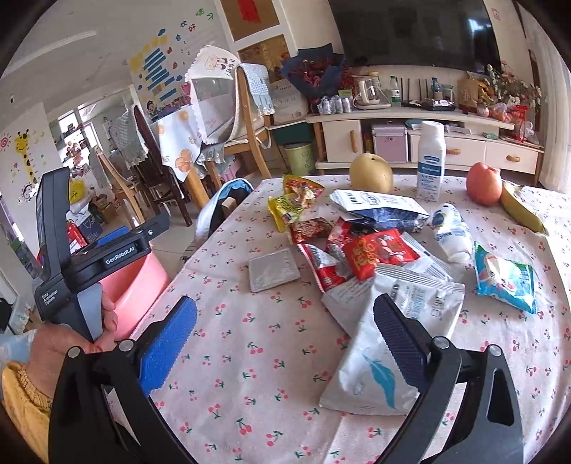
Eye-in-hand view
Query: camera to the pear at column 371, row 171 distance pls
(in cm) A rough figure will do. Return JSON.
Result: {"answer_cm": 33}
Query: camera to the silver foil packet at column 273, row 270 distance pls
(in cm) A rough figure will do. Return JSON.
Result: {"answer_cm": 28}
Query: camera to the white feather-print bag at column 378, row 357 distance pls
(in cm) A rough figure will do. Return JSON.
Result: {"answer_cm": 15}
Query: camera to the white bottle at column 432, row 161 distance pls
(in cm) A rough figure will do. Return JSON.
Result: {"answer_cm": 28}
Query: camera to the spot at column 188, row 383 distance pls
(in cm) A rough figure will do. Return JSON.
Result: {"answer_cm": 18}
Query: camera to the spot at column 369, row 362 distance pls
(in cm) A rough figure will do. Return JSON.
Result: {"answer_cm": 15}
